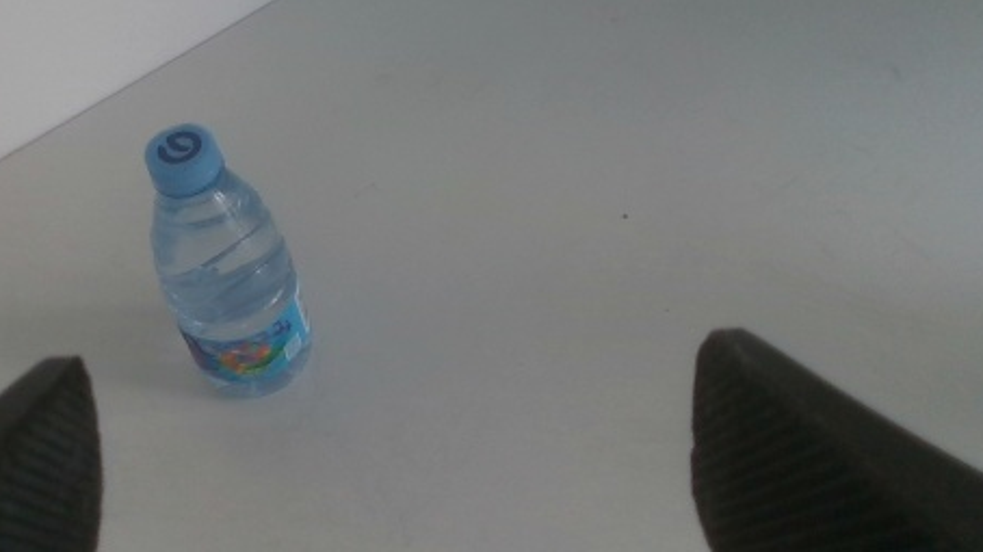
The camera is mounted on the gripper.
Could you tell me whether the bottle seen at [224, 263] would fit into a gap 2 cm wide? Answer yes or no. No.
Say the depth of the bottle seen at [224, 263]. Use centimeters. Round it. 45 cm.
